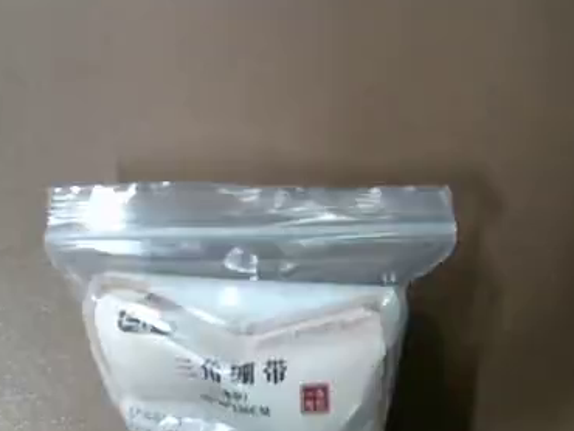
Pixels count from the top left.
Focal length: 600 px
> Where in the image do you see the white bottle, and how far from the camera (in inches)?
no white bottle in this image
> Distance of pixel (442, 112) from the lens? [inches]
5.8
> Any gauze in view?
yep
